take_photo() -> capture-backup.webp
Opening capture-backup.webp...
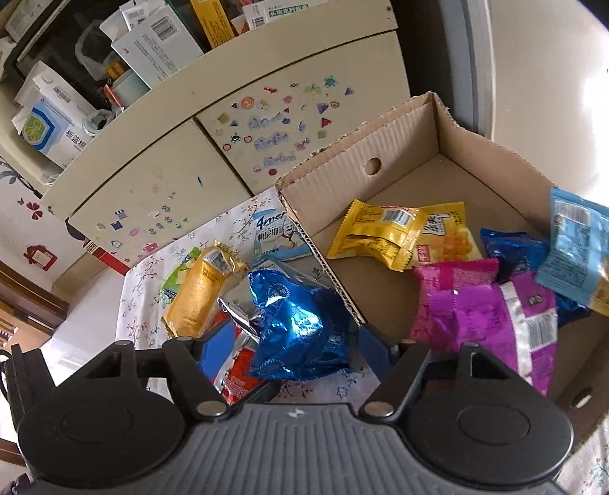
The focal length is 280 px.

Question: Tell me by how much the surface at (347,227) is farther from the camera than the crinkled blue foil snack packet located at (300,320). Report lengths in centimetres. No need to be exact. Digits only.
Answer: 8

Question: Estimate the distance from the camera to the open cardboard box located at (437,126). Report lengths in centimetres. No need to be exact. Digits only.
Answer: 25

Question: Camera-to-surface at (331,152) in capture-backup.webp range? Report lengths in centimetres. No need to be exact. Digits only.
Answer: 24

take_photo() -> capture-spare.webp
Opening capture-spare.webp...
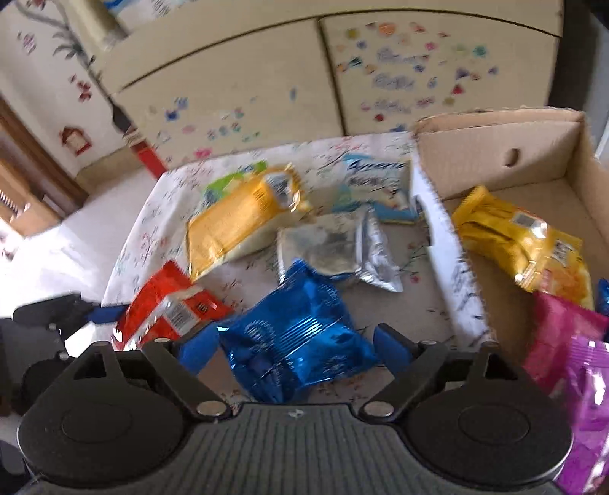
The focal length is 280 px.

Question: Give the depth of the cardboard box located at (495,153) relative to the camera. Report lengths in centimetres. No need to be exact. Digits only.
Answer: 17

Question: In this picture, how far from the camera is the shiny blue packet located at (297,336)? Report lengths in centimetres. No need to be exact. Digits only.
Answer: 14

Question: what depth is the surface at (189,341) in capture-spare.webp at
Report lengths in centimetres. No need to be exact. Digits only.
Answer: 10

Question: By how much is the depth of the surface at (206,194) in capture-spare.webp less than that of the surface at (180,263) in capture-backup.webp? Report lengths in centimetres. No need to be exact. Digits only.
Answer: 9

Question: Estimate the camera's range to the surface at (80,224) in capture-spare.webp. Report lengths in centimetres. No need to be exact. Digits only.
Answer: 98

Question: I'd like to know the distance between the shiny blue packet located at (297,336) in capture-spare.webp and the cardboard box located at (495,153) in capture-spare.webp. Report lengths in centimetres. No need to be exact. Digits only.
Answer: 20

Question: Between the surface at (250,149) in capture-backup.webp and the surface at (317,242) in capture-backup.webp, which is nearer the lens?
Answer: surface at (317,242) in capture-backup.webp

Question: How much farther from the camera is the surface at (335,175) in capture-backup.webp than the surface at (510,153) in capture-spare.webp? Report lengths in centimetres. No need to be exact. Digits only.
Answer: 8

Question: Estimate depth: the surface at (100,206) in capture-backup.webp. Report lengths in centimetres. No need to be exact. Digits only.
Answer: 33

